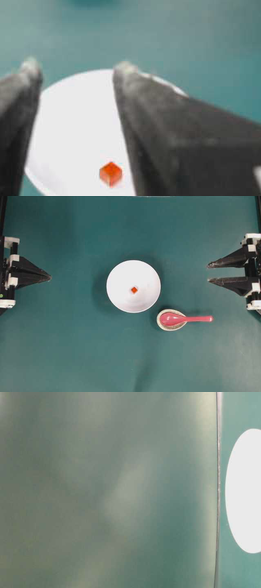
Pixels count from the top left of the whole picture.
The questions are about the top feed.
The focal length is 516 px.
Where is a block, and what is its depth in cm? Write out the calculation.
Location: (110, 173)
Edges: (102, 165), (118, 181)
Size in the image = √((118 - 102)² + (181 - 165)²) = 23 px
Real size ≈ 1.9 cm
Distance = focal length × real size / size in the image = 516 × 1.9 / 23 = 42.6 cm
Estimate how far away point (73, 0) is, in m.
0.690
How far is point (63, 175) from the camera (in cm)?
43.0
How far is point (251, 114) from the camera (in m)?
0.510
